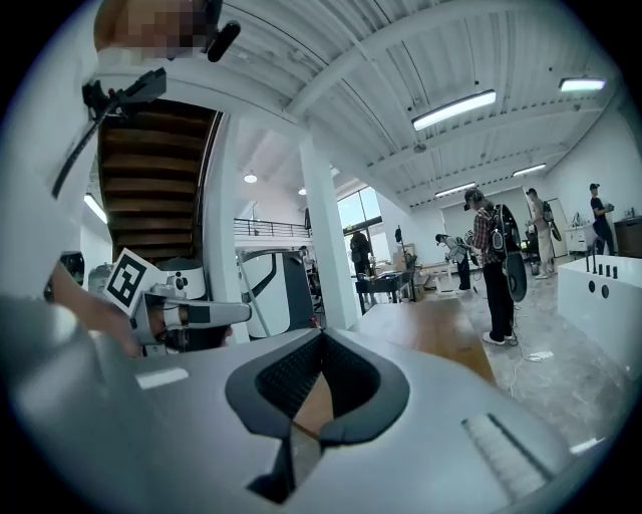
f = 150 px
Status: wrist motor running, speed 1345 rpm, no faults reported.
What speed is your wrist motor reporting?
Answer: 1345 rpm
What's the camera depth reading for the table at (430, 326) in meters? A rough figure will do. Format: JSON
Answer: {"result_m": 0.6}
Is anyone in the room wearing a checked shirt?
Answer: Yes, a person standing on the right is wearing a checked shirt.
How far off is point (192, 221) from whoever took this picture in meters? A rough figure will do. Format: JSON
Answer: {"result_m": 1.7}
Depth of point (292, 179) from the viewer in meters? A rough figure will do. Format: JSON
Answer: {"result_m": 6.3}
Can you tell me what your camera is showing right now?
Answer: A fisheye view past a grey gripper shows a bright, high-ceilinged workspace with a wooden staircase, white columns and several people standing around.
Please tell me the depth of point (395, 226) as seen from the camera. Measure in meters. A rough figure will do. Format: JSON
Answer: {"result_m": 5.7}
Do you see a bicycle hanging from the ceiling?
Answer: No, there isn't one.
